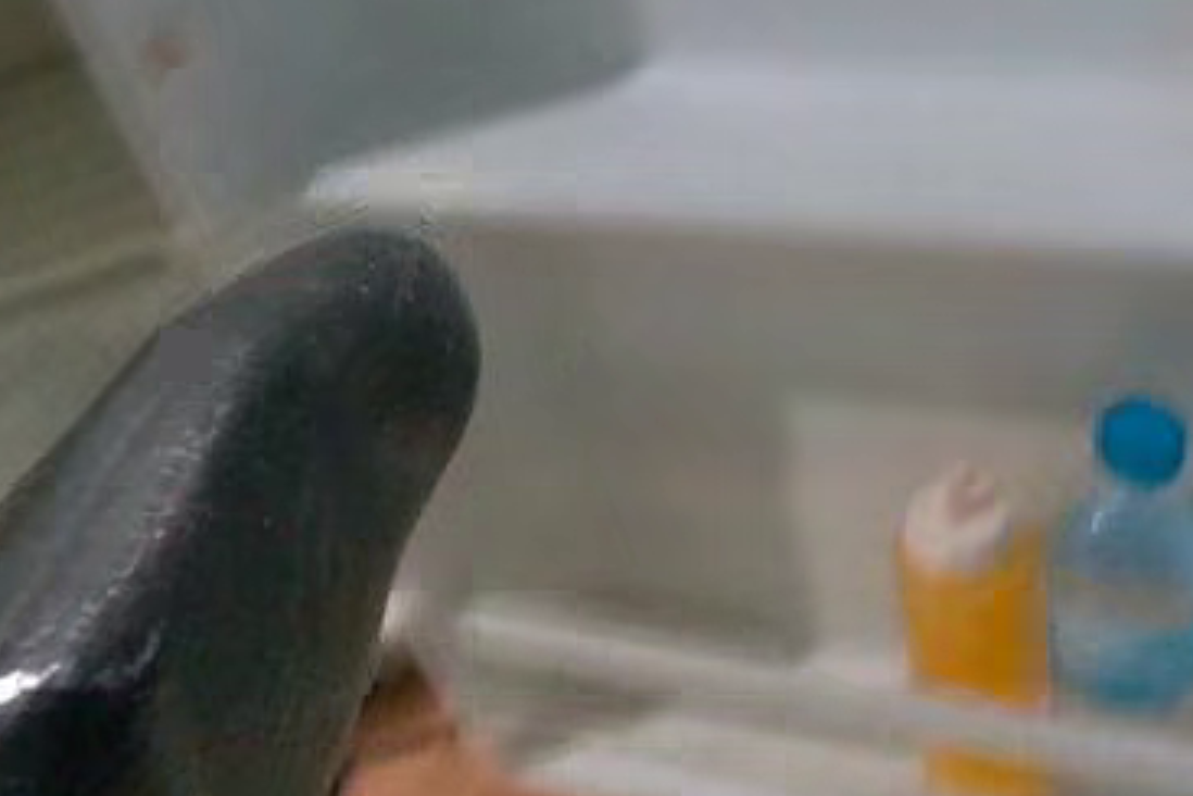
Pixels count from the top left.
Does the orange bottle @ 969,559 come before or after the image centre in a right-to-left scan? before
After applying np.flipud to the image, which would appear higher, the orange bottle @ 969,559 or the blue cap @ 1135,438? the orange bottle
